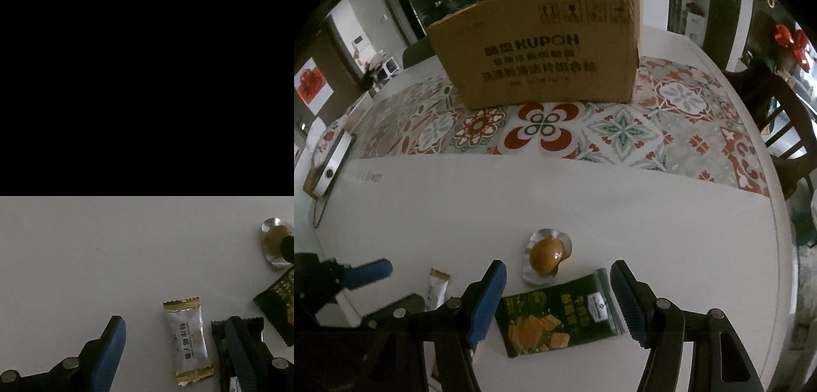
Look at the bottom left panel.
I need the width of the white-and-gold snack packet @ [187, 342].
=> 0.8 inches
Please identify which of the white-and-gold snack packet @ [187, 342] and the egg @ [273, 239] is nearest the camera.
=> The white-and-gold snack packet
